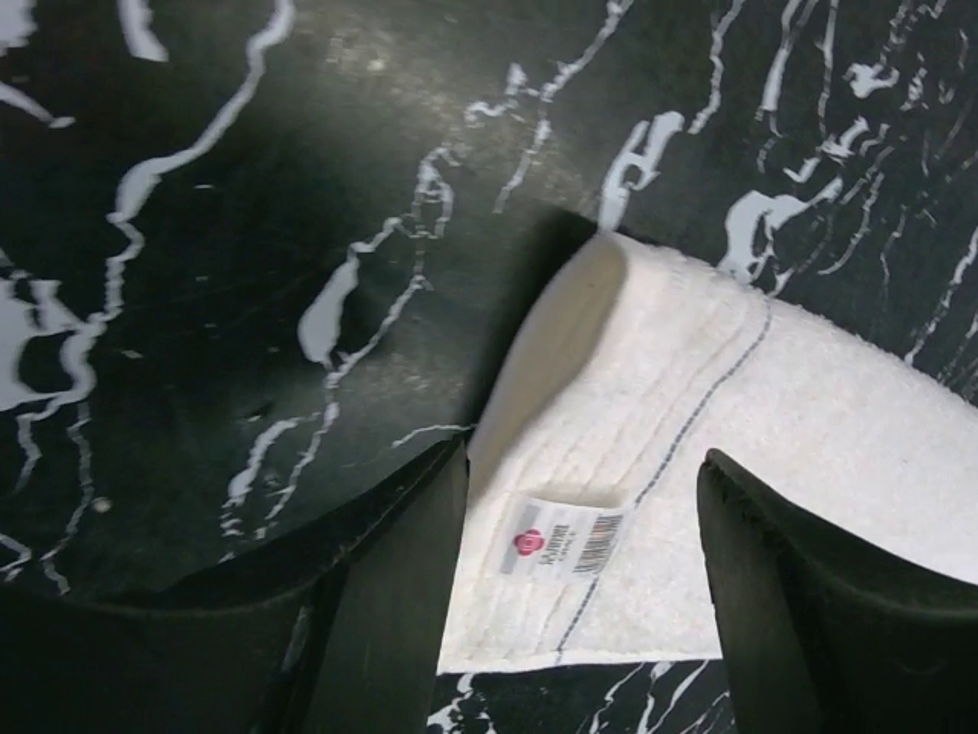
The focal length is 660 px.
Input: In the direction the gripper is pointing, how far off is the towel at pixel (663, 367)? Give it in mm. Number only.
Output: 50
Input: How far are the tips of the gripper jaws from the barcode tag at pixel (557, 542)? Give it in mm. Number only.
Output: 69
Input: Does reaching the towel at pixel (663, 367) mean moving the hand left or right?
Output: right
